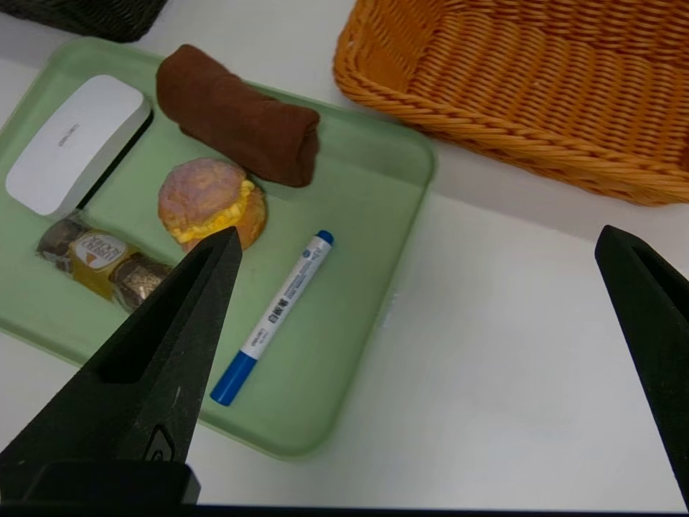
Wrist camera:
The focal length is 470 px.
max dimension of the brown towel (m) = 0.133
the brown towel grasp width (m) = 0.052
